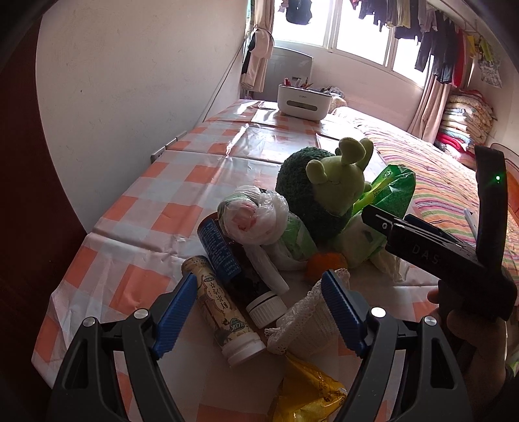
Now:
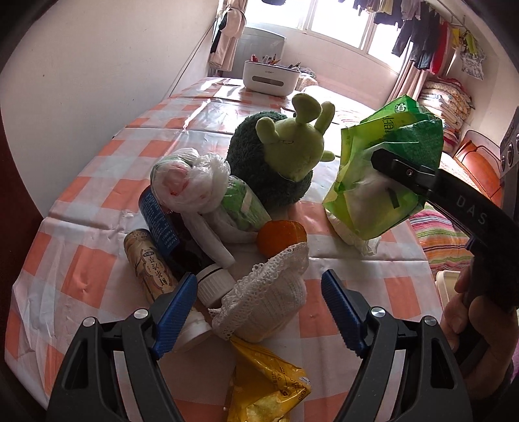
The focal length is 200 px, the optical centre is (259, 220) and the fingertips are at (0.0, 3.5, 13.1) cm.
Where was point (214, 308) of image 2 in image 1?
[270, 328]
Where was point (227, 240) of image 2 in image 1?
[282, 268]
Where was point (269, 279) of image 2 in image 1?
[318, 300]
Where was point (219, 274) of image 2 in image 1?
[274, 300]
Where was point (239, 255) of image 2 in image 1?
[292, 283]
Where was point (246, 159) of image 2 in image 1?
[297, 198]
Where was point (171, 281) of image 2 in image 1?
[231, 305]
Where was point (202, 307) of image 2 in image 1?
[256, 328]
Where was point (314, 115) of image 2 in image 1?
[358, 158]
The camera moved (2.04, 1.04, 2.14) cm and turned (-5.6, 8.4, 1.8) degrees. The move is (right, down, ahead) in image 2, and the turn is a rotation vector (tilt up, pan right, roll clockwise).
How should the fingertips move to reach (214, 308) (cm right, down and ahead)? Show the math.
Same point in image 1: (270, 328)
Lens distortion: too large to triangulate
Depth ≈ 13.0 cm
Right of the camera ≈ -3.2 cm
Down from the camera ≈ 6.3 cm
From the fingertips = (right, down, depth) - fingertips = (-3.2, 6.3, 13.0) - (0.0, 3.5, 13.1) = (-3.2, 2.8, -0.1) cm
Between the fingers? no
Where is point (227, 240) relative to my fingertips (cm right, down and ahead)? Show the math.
Same point in image 1: (282, 268)
Lens distortion: small
Without the rotation = (282, 268) rotated by (5.6, -8.4, -1.8) degrees = (254, 247)
Disparity in x = 254 - 227 = 27 px
Pixels from centre = 254 - 259 = -5 px
Depth = (focal length · move right - pixels from centre · move ahead) / disparity = (200 · 2.04 - (-5) · 2.14) / 27 = (408 - (-10.7)) / 27 = 418.7 / 27 = 15.5 cm
Right of the camera = (x - centre x) · depth / focal length = (227 - 259) · 15.5 / 200 = -2.5 cm
Down from the camera = (y - centre y) · depth / focal length = (240 - 220) · 15.5 / 200 = 1.6 cm
From the fingertips = (right, down, depth) - fingertips = (-2.5, 1.6, 15.5) - (0.0, 3.5, 13.1) = (-2.5, -1.9, 2.4) cm
Between the fingers? no
